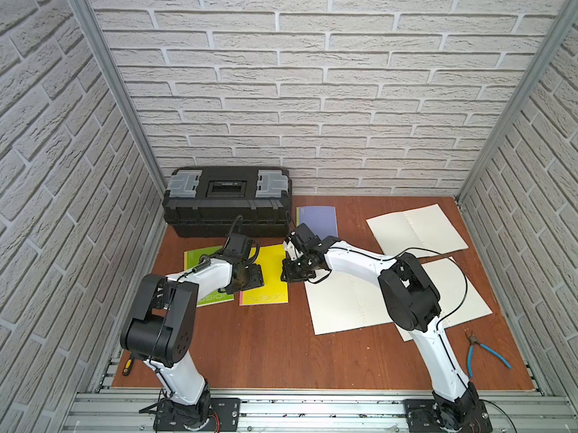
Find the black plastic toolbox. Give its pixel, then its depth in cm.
(203, 201), 97.1 cm
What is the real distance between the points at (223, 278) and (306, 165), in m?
0.64
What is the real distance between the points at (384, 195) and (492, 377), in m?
0.71
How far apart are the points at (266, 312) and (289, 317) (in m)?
0.07
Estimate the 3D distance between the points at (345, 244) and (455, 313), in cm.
26.9
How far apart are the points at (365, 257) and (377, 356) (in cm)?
35.4
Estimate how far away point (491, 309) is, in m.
0.94
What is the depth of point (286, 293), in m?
0.96
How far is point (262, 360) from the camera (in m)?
0.84
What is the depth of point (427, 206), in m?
1.20
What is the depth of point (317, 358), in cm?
84.7
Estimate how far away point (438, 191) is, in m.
1.26
